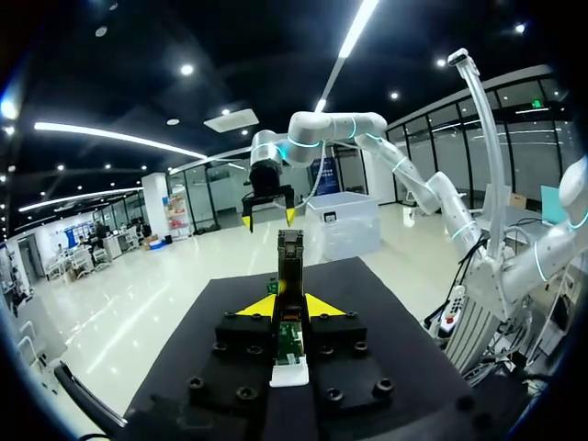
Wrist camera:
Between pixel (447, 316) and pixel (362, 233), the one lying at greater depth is pixel (362, 233).
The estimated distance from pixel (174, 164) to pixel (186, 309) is 5.37 metres.
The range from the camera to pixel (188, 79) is 1.74 metres.
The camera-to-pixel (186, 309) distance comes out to 1.82 metres.
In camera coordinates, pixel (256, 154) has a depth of 0.53 metres.
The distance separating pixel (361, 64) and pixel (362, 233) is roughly 2.53 metres.
